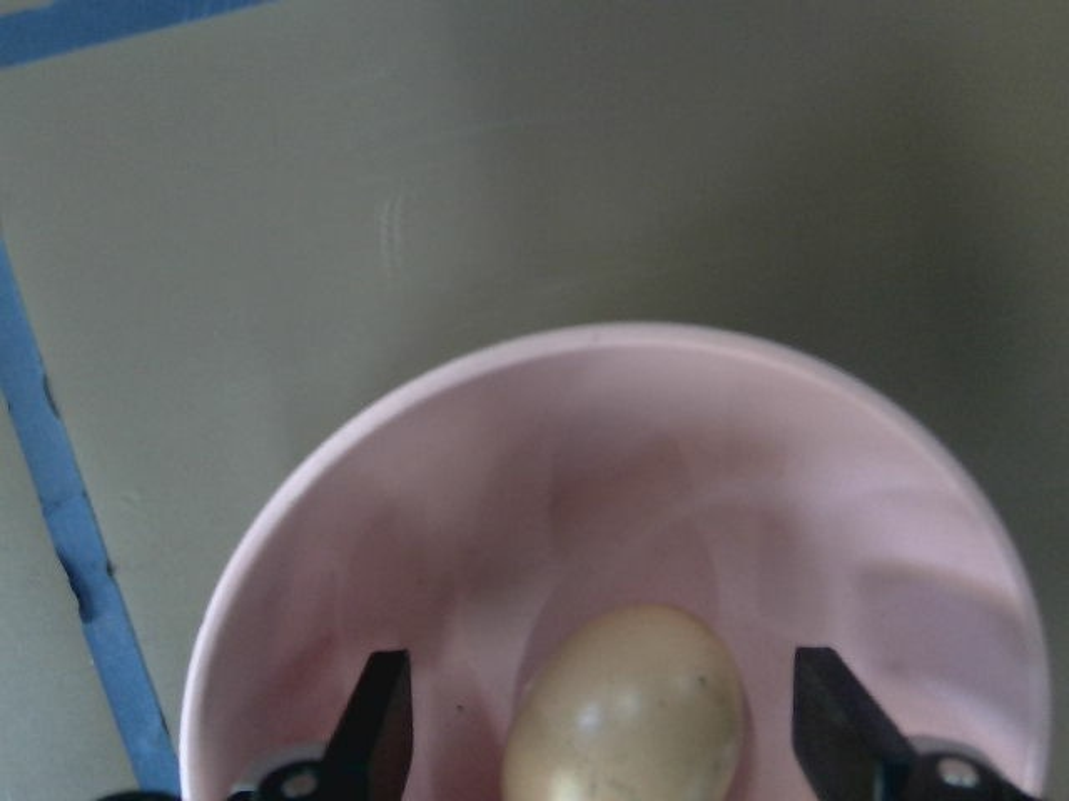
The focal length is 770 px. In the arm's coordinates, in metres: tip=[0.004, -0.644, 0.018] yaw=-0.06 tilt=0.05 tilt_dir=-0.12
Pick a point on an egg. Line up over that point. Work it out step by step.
Egg: at (628, 718)
Spot straight below the gripper: (598, 680)
Offset right in the image ≈ 0.003 m
Offset up in the image ≈ 0.001 m
Image right, in the arm's axes = (cos(yaw), sin(yaw)) = (cos(-0.06), sin(-0.06)) = (0.998, -0.060)
Image up, in the arm's axes = (-sin(yaw), cos(yaw)) = (0.060, 0.998)
Move = offset right * image right + offset up * image up = 0.003 * (0.998, -0.060) + 0.001 * (0.060, 0.998) = (0.003, 0.001) m
New position = tip + move = (0.004, -0.644) + (0.003, 0.001) = (0.007, -0.643) m
Length of the move = sqrt(0.003^2 + 0.001^2) = 0.003 m
Lined up before moving (within 0.02 m)? 0.003 < 0.02, so yes
